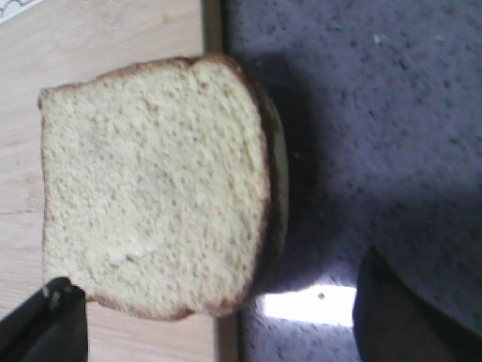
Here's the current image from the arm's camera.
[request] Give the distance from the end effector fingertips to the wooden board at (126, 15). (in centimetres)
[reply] It's 18.2 centimetres.
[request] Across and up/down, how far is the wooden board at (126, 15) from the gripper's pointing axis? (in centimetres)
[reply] It's 4.7 centimetres left and 6.6 centimetres up.
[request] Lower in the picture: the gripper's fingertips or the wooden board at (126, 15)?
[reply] The gripper's fingertips are lower in the picture.
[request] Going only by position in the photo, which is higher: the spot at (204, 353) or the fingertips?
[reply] The fingertips are higher in the photo.
